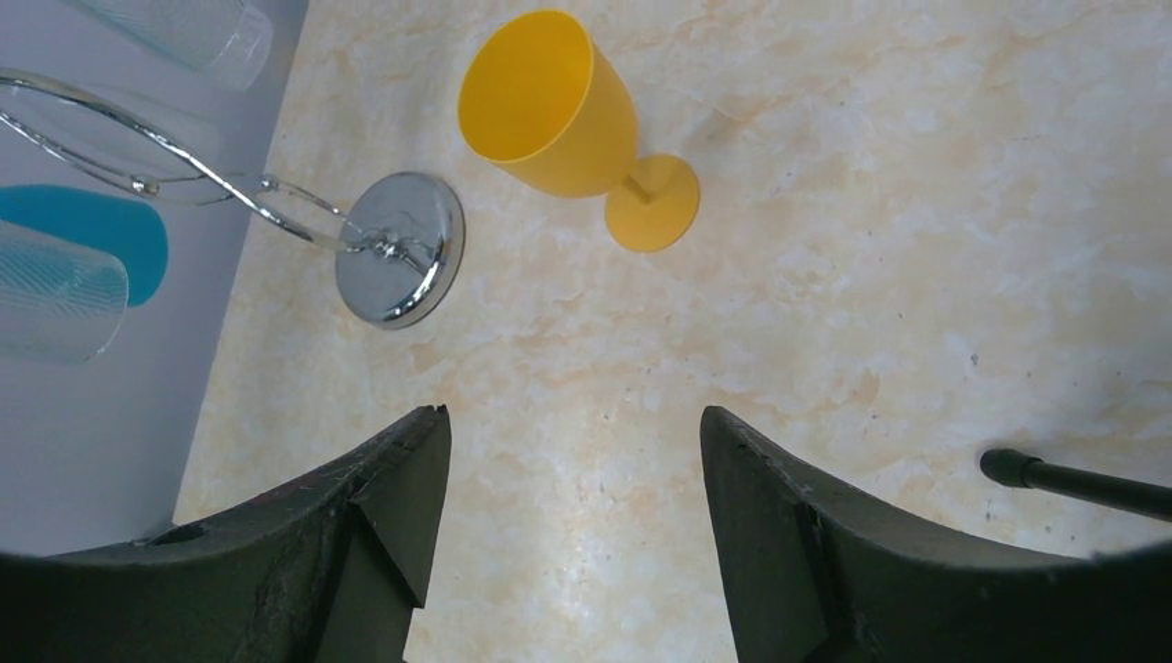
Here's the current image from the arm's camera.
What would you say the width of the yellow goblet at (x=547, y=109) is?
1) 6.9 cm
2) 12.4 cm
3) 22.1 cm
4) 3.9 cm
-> 1
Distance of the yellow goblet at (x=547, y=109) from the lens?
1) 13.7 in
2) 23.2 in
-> 1
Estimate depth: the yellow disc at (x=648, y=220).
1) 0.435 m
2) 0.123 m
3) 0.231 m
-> 1
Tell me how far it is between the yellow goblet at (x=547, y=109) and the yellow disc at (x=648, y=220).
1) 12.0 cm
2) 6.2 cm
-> 1
